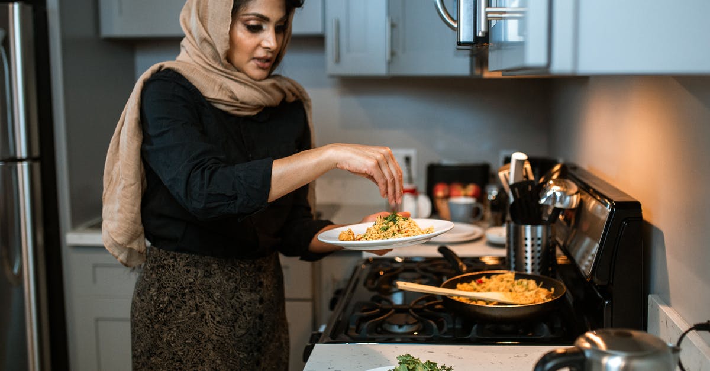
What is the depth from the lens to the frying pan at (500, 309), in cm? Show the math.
Opposite edges: (438, 251), (566, 289)
True size across the line of sight ≈ 25.6 cm
Size in the image = sqrt((566 - 438)^2 + (289 - 251)^2) = 134 px
Focal length ≈ 650 px
Distance = focal length * true size / size in the image = 650 * 25.6 / 134 = 124.2 cm
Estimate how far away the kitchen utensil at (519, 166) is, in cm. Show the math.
Opposite edges: (519, 151), (517, 182)
True size across the line of sight ≈ 7.6 cm
Size in the image = sqrt((519 - 517)^2 + (182 - 151)^2) = 31 px
Distance = focal length * true size / size in the image = 650 * 7.6 / 31 = 159.4 cm
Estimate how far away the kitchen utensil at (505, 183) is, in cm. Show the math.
Opposite edges: (506, 164), (509, 202)
True size across the line of sight ≈ 9.9 cm
Size in the image = sqrt((509 - 506)^2 + (202 - 164)^2) = 38 px
Distance = focal length * true size / size in the image = 650 * 9.9 / 38 = 169.3 cm
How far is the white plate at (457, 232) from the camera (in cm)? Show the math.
Opposite edges: (431, 239), (482, 237)
True size across the line of sight ≈ 17.5 cm
Size in the image = sqrt((482 - 431)^2 + (239 - 237)^2) = 51 px
Distance = focal length * true size / size in the image = 650 * 17.5 / 51 = 223.0 cm
